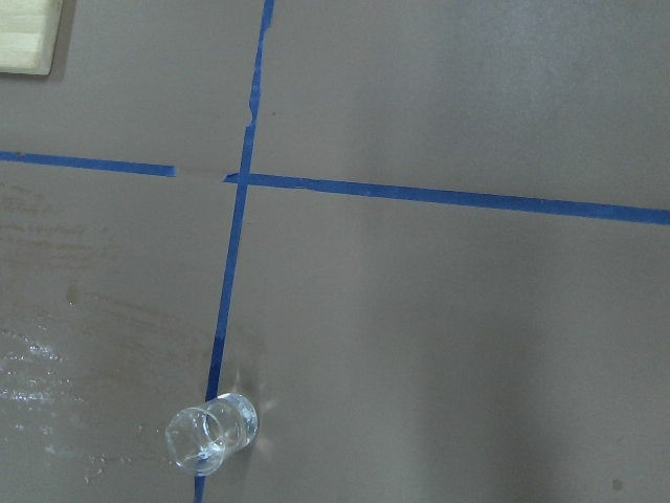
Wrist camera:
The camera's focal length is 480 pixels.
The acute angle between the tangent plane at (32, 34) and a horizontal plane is 2 deg.
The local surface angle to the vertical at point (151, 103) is 90 deg.
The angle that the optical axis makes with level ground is 72 deg.
